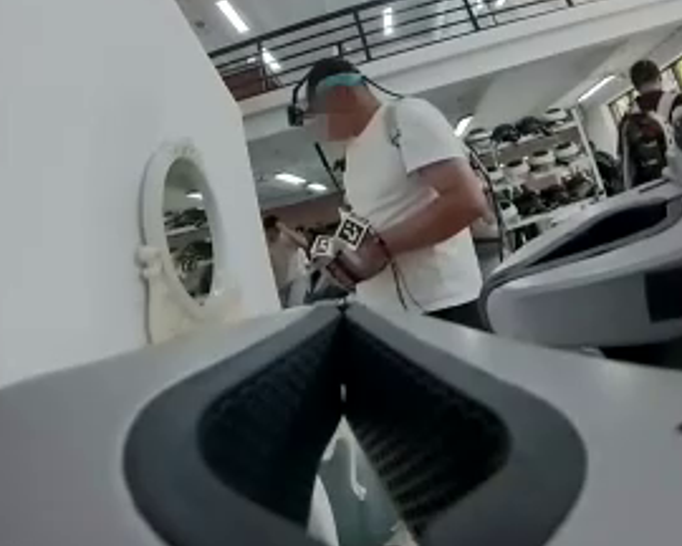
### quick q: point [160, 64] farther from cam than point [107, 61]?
yes

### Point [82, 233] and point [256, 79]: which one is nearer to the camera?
point [82, 233]

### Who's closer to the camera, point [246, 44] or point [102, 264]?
point [102, 264]

